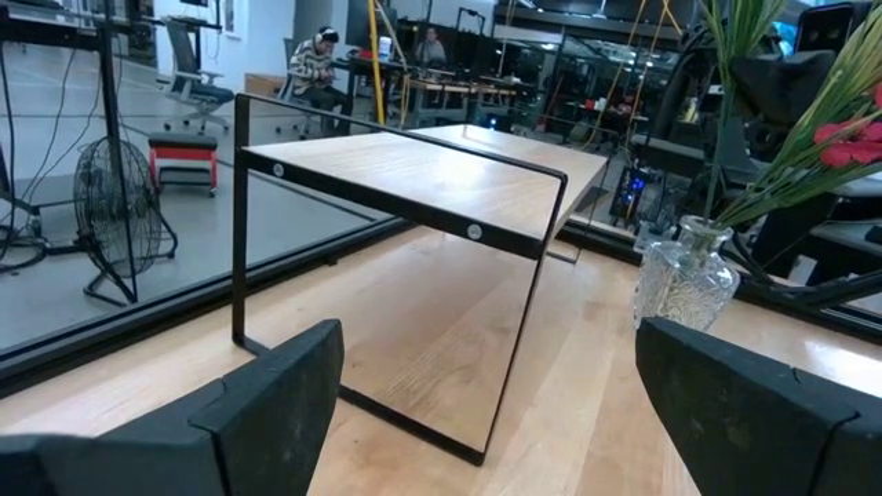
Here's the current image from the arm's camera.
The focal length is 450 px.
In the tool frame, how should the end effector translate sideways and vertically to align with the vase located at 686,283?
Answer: Go 0.208m right and 0.108m down.
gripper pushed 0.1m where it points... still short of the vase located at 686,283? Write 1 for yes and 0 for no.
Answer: 1
